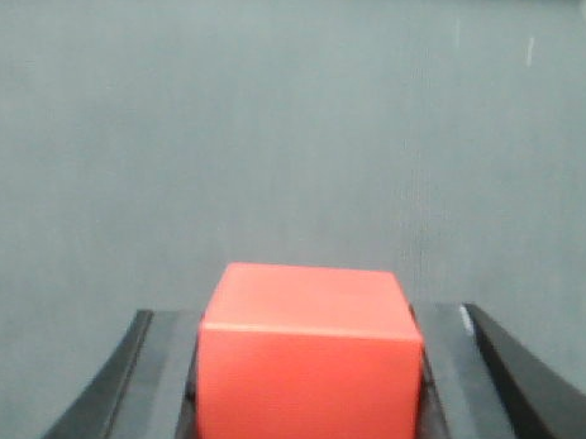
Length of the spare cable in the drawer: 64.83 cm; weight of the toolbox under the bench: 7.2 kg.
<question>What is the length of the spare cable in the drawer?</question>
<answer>The spare cable in the drawer is 64.83 cm long.</answer>
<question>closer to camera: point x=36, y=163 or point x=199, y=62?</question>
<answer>point x=36, y=163</answer>
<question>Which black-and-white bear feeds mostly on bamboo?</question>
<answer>The giant panda feeds mostly on bamboo.</answer>
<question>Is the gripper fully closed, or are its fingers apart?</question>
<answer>Open, with its fingers apart.</answer>
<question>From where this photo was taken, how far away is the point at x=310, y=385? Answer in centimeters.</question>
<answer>9.5 centimeters</answer>
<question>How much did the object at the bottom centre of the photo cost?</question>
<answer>The photo can't show what it cost, so I can't tell.</answer>
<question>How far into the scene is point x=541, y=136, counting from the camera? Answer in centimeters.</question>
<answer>64.0 centimeters</answer>
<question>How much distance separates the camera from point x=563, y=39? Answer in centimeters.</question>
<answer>80.8 centimeters</answer>
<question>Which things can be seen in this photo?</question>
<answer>A red block, dark gripper fingers and a grey surface.</answer>
